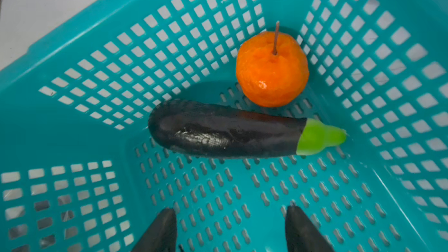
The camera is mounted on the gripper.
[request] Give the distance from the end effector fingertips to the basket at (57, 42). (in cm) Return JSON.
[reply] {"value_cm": 13.5}
